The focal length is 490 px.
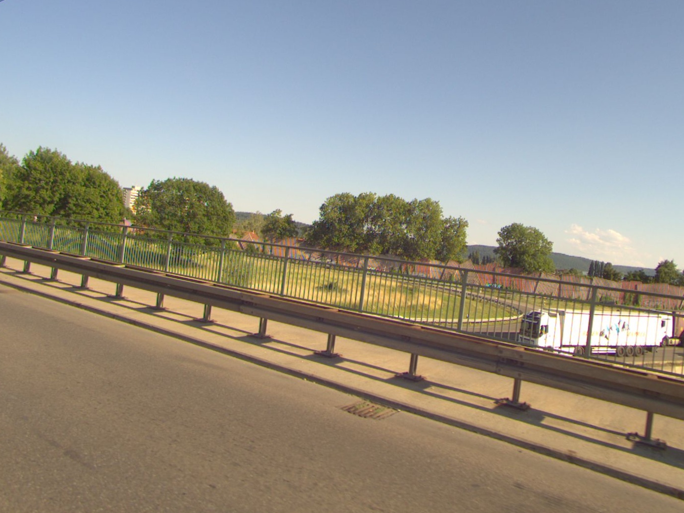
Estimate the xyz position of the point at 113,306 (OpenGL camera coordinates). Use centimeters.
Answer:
(-413, -87, -930)

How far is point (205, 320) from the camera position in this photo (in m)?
8.46

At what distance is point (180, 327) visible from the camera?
7.96 metres

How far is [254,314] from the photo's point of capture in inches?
286

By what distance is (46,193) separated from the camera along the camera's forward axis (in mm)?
74803

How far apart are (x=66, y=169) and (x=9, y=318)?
3114 inches

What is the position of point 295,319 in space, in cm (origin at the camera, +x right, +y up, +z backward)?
(-64, -84, -690)

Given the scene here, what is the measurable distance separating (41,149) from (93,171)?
7472mm

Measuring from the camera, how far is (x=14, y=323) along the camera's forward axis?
7368mm

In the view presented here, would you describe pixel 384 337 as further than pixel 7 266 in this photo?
No

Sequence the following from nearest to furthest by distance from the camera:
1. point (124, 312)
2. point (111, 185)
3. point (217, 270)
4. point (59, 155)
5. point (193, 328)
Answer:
point (193, 328), point (124, 312), point (217, 270), point (59, 155), point (111, 185)

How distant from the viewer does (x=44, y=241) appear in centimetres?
1945

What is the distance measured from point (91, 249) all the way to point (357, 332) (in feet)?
46.5

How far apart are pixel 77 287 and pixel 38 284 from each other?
73 cm

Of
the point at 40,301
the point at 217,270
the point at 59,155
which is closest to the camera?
the point at 40,301

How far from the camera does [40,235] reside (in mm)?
19646

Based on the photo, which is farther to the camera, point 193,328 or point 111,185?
point 111,185

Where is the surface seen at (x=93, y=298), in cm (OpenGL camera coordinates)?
(-481, -79, -1001)

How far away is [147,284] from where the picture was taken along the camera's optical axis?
29.4 ft

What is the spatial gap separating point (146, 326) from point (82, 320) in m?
1.18

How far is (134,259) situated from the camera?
51.9 ft

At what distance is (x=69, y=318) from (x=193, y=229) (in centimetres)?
7617

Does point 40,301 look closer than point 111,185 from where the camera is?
Yes
